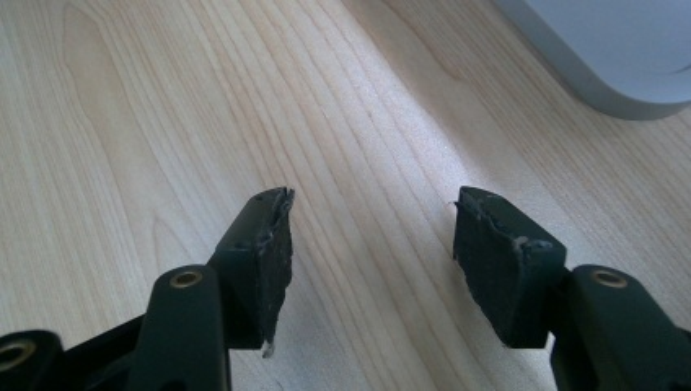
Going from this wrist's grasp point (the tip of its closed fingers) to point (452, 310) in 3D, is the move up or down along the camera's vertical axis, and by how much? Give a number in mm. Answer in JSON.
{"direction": "down", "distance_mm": 31}

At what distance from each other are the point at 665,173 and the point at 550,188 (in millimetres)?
34

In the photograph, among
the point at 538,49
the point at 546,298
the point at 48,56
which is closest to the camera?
the point at 546,298

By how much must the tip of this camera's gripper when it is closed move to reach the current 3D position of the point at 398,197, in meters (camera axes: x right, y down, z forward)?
(0.010, -0.006, 0.013)

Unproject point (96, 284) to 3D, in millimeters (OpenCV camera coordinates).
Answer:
(-101, 36, 143)

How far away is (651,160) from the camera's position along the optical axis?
0.368ft

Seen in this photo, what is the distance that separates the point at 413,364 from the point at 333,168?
0.072m

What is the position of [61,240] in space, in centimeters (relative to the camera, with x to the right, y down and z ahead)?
(-12.2, 1.9, 15.1)

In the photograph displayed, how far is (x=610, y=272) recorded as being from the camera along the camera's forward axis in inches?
2.60

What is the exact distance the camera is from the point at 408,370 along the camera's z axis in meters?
0.114

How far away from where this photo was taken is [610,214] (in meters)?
0.111

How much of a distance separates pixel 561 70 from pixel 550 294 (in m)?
0.090

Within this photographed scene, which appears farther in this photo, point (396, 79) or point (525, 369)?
point (396, 79)

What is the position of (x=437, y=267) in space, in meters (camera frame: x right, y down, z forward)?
(0.031, 0.024, 0.118)

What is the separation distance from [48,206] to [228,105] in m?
0.094

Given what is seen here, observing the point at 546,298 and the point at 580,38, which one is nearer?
the point at 546,298

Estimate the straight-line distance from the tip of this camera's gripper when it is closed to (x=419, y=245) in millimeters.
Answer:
21

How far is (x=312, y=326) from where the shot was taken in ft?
0.402

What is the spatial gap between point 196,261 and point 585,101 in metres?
0.151

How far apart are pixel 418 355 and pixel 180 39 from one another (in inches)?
6.42

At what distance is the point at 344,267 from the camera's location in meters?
0.124

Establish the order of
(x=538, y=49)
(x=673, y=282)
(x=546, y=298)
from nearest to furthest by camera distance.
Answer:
1. (x=546, y=298)
2. (x=673, y=282)
3. (x=538, y=49)

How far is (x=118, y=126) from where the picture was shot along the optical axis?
0.514ft

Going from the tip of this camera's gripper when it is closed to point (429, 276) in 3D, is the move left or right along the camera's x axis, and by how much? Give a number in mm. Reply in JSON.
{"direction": "right", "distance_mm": 19}

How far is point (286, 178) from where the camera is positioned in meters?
0.135

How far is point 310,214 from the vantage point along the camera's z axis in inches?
5.14

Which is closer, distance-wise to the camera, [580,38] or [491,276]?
[491,276]
